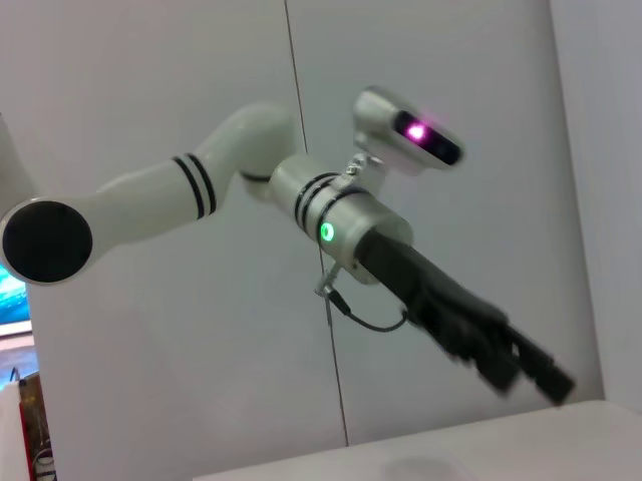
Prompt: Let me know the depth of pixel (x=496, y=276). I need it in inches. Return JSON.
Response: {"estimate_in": 33.5}

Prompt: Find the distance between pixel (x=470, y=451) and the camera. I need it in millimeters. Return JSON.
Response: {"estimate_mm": 764}

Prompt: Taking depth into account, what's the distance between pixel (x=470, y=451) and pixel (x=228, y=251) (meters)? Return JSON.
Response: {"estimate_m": 0.400}

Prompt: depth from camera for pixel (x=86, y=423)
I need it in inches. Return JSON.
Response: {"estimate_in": 31.1}

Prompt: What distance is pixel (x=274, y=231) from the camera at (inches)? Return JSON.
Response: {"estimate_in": 31.8}

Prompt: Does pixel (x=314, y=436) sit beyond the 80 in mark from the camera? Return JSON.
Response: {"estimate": false}

